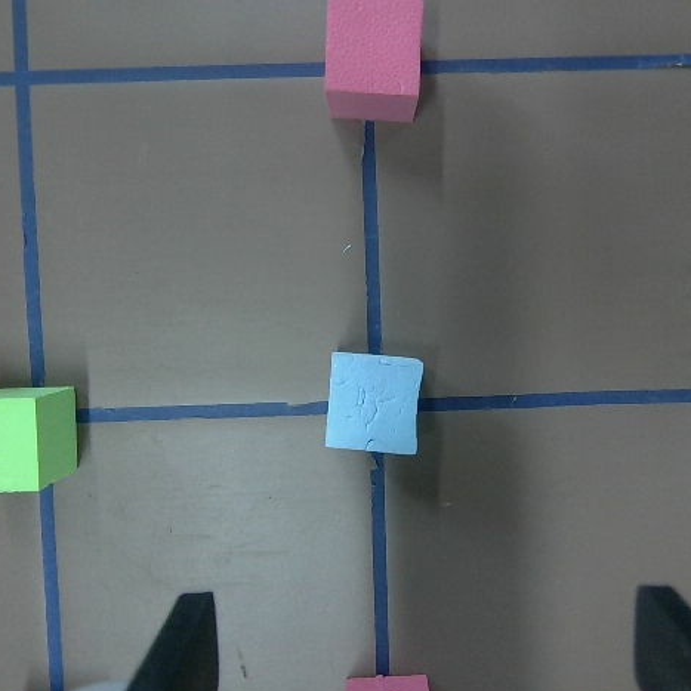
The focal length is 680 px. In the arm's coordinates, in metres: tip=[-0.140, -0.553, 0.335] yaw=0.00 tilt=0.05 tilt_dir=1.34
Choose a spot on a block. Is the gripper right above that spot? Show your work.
Block: at (11, 440)
Where the gripper would land: (382, 420)
Gap right in the image ≈ -0.245 m
Gap up in the image ≈ -0.009 m
Image right, in the arm's axes = (cos(yaw), sin(yaw)) = (cos(0.00), sin(0.00)) = (1.000, 0.000)
Image up, in the arm's axes = (-sin(yaw), cos(yaw)) = (0.000, 1.000)
Move = gap right · image right + gap up · image up = -0.245 · (1.000, 0.000) + (-0.009) · (0.000, 1.000) = (-0.245, -0.009) m
New position = tip + move = (-0.140, -0.553) + (-0.245, -0.009) = (-0.385, -0.562) m
Distance to move = √((-0.245)² + (-0.009)²) = 0.245 m
Lined up (within 0.02 m)? 0.245 ≥ 0.02, so no
